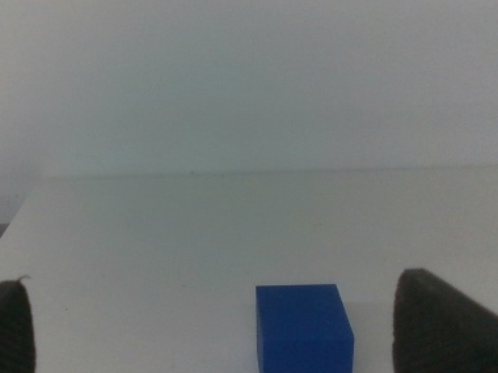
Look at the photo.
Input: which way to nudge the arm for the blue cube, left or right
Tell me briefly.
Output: Right, that's it.
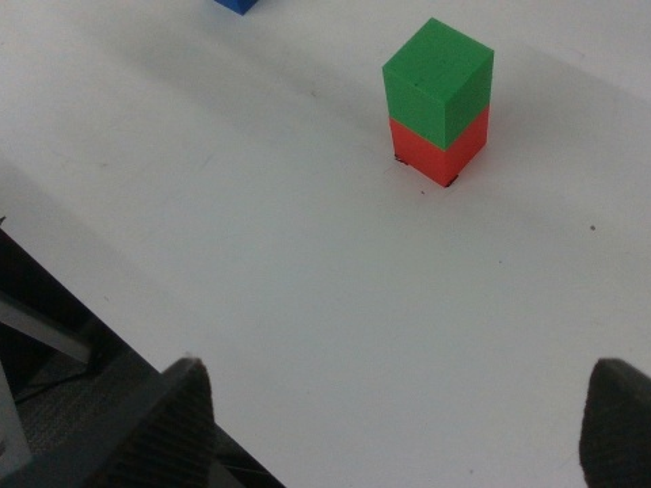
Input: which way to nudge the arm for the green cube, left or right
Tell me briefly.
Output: Right, that's it.
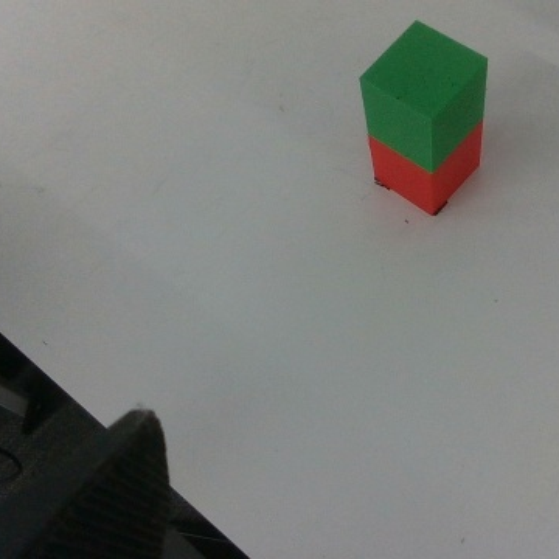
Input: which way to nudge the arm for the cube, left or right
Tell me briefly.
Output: Right, that's it.
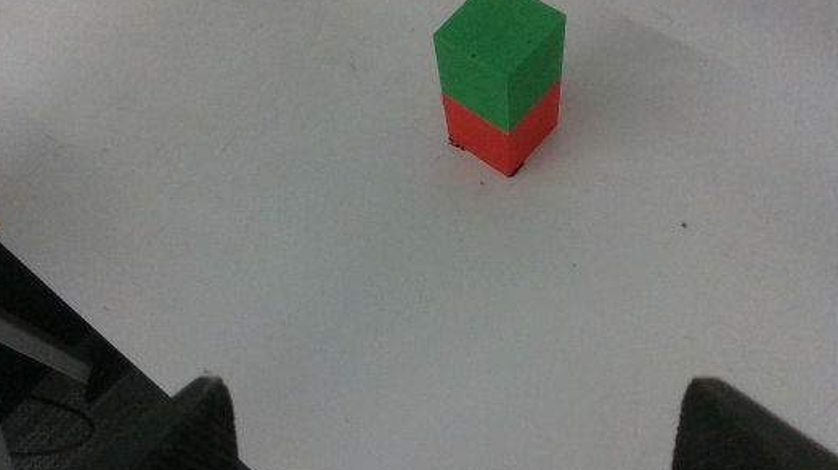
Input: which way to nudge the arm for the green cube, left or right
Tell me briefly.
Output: Right, that's it.
